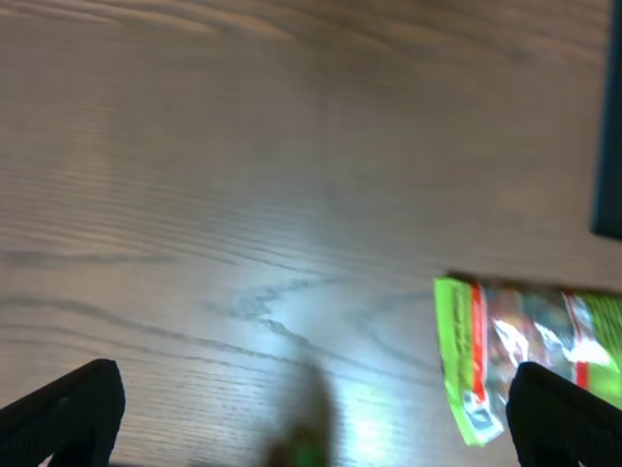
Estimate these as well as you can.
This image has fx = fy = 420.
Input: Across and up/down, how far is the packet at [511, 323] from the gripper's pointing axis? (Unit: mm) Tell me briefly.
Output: Move 153 mm to the right and 131 mm down.
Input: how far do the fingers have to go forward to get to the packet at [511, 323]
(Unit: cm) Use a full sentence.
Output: Along where the gripper points, the separation between its tips and the packet at [511, 323] is 18.8 cm.
